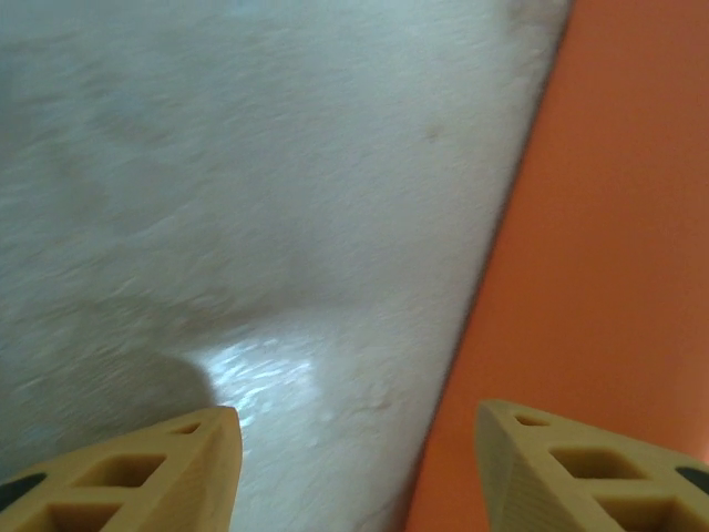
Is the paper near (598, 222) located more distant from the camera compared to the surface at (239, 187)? Yes
